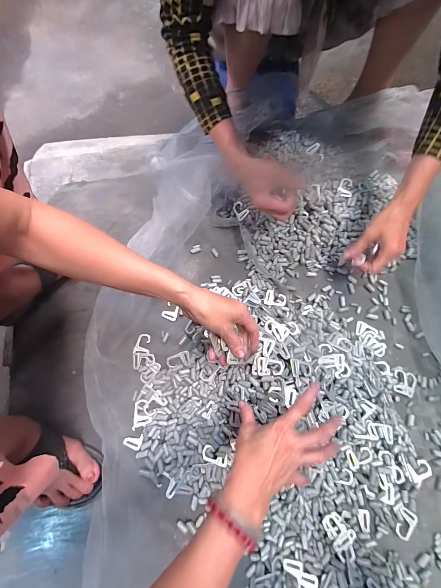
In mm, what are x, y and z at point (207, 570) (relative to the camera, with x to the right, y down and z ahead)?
(-11, 243, 227)

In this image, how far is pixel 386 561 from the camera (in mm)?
389

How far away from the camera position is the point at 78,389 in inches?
18.23

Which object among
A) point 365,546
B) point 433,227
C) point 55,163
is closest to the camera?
point 365,546

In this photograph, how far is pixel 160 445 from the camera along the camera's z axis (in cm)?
43.8

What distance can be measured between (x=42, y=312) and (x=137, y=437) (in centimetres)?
29.9

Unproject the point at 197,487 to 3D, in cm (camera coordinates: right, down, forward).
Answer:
(-3.7, 31.8, 42.4)

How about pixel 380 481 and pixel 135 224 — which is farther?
pixel 135 224

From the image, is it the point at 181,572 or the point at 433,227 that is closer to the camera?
the point at 181,572

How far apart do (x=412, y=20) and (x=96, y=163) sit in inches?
25.56

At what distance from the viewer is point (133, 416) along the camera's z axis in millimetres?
447

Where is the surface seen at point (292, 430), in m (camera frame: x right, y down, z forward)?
(0.090, 0.171, 0.323)

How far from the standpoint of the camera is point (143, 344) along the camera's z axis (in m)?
0.489

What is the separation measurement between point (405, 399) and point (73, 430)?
586 mm

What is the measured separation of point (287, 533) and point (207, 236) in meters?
0.545

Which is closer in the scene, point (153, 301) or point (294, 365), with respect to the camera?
point (294, 365)

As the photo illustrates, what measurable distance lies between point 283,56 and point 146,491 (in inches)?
33.35

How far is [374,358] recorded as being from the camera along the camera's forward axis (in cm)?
47.6

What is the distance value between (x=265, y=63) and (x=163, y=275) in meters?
0.552

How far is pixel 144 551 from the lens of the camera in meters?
0.403

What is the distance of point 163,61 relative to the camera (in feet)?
2.898

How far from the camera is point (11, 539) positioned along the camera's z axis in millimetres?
403

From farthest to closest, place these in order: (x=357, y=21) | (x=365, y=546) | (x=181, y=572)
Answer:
(x=357, y=21)
(x=365, y=546)
(x=181, y=572)
